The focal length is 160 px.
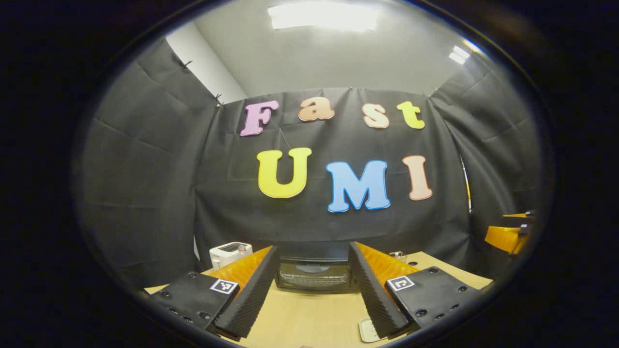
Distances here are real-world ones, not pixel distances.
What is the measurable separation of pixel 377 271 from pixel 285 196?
2.722 ft

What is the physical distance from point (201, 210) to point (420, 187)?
149.1 cm

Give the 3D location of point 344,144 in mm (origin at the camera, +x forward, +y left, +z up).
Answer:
(948, -222, 241)

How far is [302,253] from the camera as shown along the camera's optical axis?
77.9cm

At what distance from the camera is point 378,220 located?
802mm

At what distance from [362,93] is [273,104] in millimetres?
751

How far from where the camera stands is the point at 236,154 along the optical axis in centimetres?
101.1

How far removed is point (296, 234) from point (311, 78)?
2650 mm

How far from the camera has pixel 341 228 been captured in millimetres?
820

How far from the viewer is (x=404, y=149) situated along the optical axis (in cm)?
89.8

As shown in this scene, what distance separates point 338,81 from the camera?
7.118 ft

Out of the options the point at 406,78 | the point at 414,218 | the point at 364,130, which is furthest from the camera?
the point at 406,78

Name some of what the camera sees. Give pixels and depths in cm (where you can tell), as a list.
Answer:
- toaster (230, 253): 54.2 cm
- tabletop (309, 319)
- oven (313, 274): 46.8 cm

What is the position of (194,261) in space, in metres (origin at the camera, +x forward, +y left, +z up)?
(0.691, 0.802, -0.670)

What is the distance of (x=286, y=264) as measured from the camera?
18.96 inches

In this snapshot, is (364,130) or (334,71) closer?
(364,130)

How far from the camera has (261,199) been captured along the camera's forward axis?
89.9 centimetres

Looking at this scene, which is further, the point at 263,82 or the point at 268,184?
the point at 263,82
